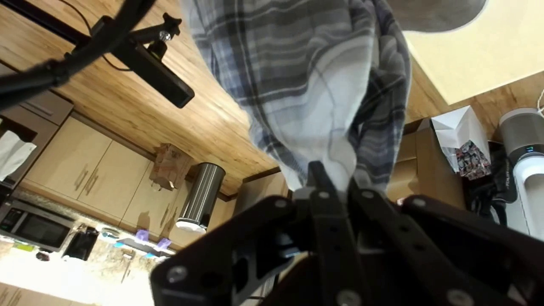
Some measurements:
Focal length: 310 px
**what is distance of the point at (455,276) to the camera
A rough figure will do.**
3 inches

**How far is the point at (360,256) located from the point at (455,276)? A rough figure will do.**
1 inch

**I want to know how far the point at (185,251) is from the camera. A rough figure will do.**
4 inches

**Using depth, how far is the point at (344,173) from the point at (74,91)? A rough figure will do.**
113 inches

